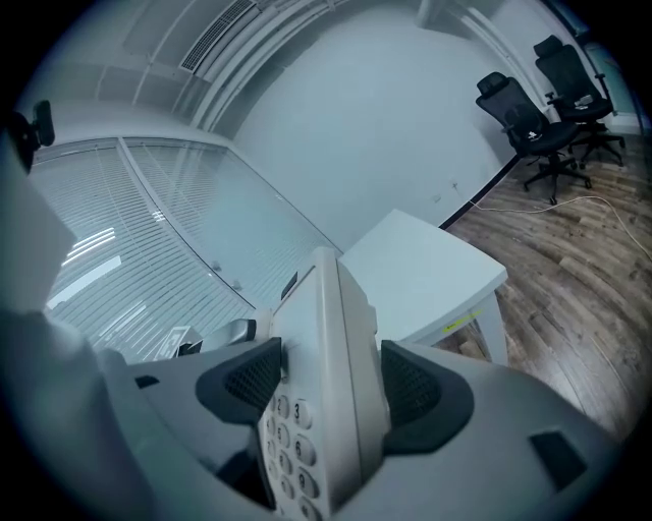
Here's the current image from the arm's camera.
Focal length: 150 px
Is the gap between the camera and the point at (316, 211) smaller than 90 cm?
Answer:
no
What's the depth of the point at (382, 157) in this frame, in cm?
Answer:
125.7 cm
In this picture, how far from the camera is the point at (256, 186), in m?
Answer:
1.204 m
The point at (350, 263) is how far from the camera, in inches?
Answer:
32.6 in
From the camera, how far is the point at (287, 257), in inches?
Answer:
35.5 in
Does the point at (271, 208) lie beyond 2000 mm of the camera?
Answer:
no
